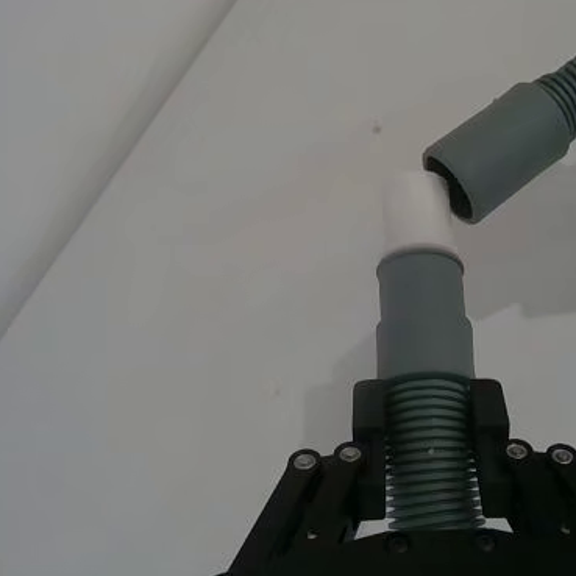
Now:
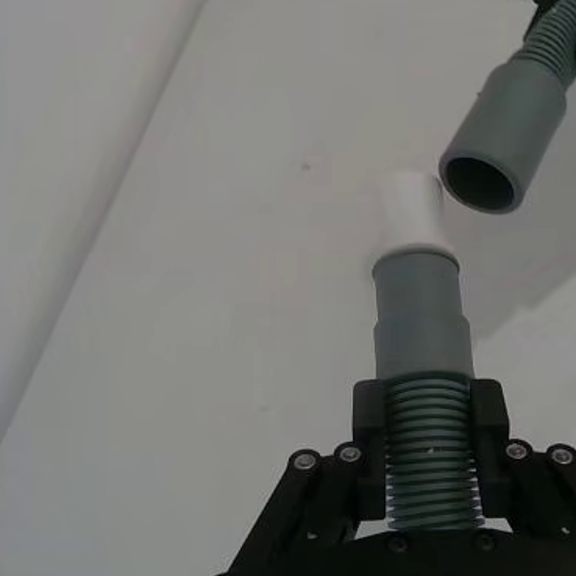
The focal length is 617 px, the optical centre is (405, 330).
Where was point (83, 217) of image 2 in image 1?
[126, 131]
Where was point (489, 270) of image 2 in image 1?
[560, 299]
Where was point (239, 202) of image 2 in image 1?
[298, 155]
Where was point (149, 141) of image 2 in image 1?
[212, 62]
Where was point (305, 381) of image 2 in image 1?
[333, 377]
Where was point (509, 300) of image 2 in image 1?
out of view
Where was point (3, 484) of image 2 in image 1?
out of view
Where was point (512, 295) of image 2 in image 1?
out of view
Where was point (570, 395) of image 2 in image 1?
out of view
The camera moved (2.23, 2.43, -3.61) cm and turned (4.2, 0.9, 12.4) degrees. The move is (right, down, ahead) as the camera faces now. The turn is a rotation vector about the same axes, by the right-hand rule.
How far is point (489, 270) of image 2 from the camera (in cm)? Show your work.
Same point in image 1: (560, 299)
Lens distortion: small
Corrected for the turn = (560, 299) rotated by (-4.2, -0.9, -12.4) degrees = (544, 313)
Parallax in x = 544 - 489 = 55 px
Pixels from centre = 544 - 405 = 139 px
Depth = (focal length · move right - pixels from centre · move ahead) / parallax = (617 · 2.23 - 139 · (-3.61)) / 55 = (1375.91 - (-501.79)) / 55 = 1877.7 / 55 = 34.1 cm
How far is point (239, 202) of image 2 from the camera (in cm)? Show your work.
Same point in image 1: (298, 155)
Lens distortion: small
Corrected for the turn = (298, 155) rotated by (-4.2, -0.9, -12.4) degrees = (260, 230)
Parallax in y = 230 - 202 = 28 px
Pixels from centre = 230 - 330 = -100 px
Depth = (focal length · move down - pixels from centre · move ahead) / parallax = (617 · 2.43 - (-100) · (-3.61)) / 28 = (1499.31 - 361) / 28 = 1138.31 / 28 = 40.7 cm
